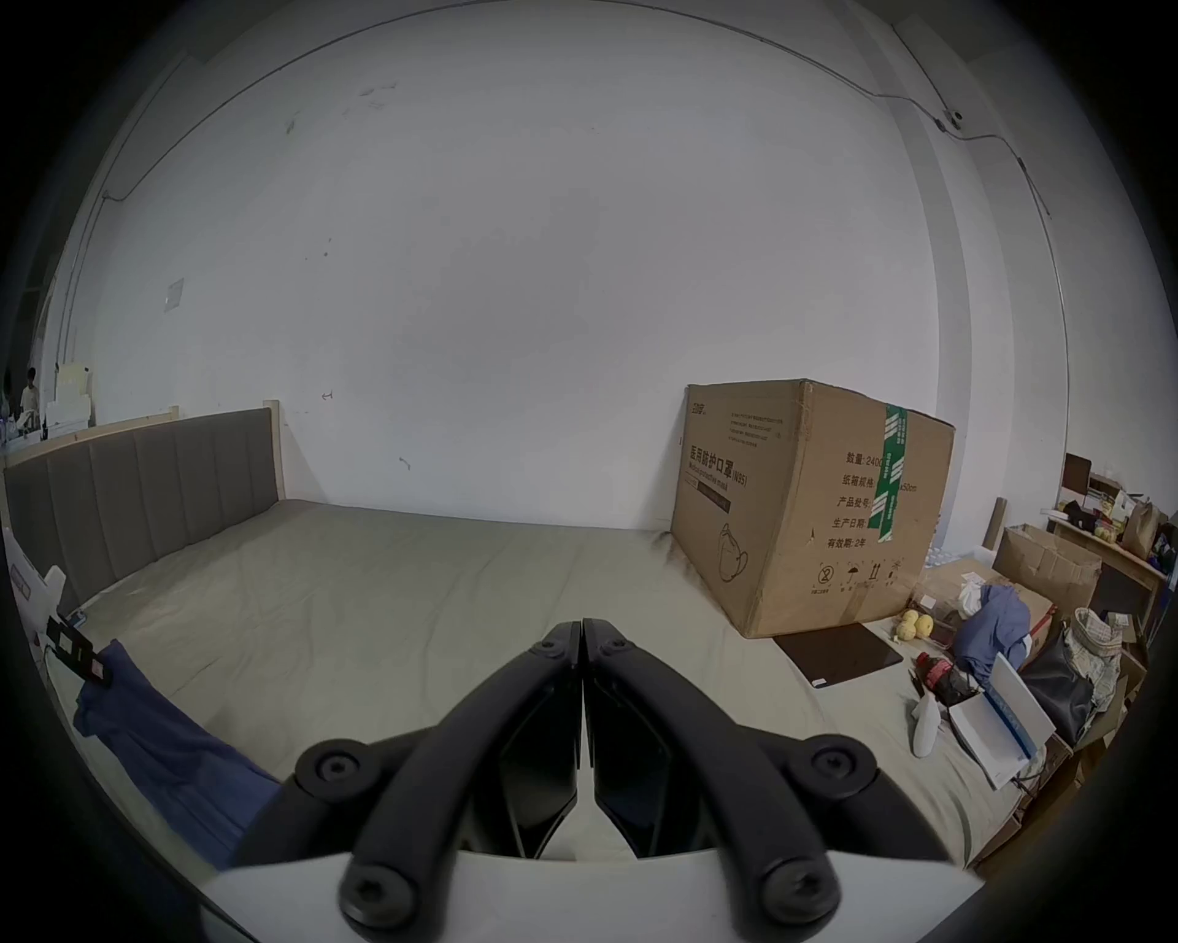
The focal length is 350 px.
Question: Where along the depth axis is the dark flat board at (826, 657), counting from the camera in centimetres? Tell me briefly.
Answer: The distance from the camera to the dark flat board at (826, 657) is 50.4 cm.

